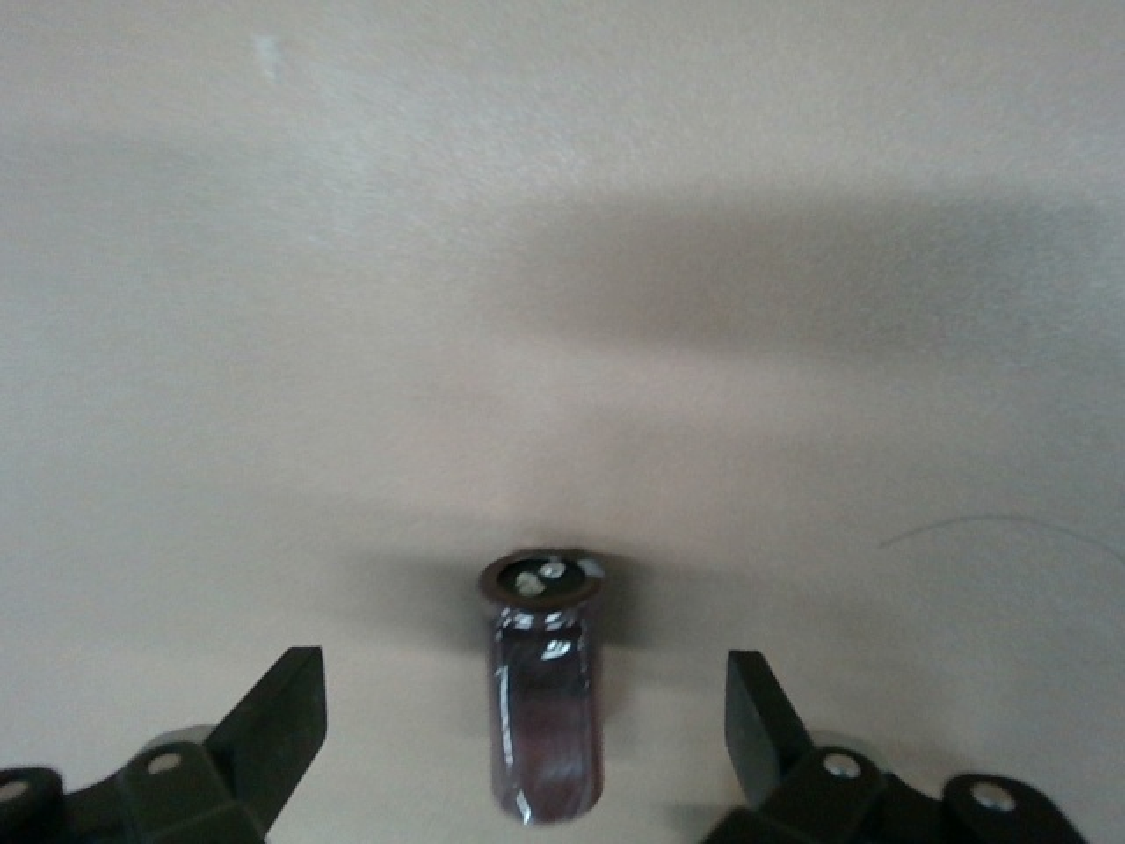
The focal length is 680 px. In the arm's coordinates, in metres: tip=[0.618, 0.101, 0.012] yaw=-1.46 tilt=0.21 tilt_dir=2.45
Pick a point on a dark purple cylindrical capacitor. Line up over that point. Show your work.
Dark purple cylindrical capacitor: pixel (545, 704)
Spot straight below the gripper: (525, 687)
Error right in the image: about 0.006 m
Error up in the image: about -0.001 m
Image right, in the arm's axes = (cos(yaw), sin(yaw)) = (cos(-1.46), sin(-1.46)) = (0.111, -0.994)
Image up, in the arm's axes = (-sin(yaw), cos(yaw)) = (0.994, 0.111)
Move = error right * image right + error up * image up = 0.006 * (0.111, -0.994) + (-0.001) * (0.994, 0.111) = (0.000, -0.006) m
Goal = tip + move = (0.618, 0.101) + (0.000, -0.006) = (0.618, 0.095) m
Length of the move = sqrt(0.000^2 + (-0.006)^2) = 0.006 m
Lined up before moving (within 0.02 m)? 0.006 < 0.02, so yes
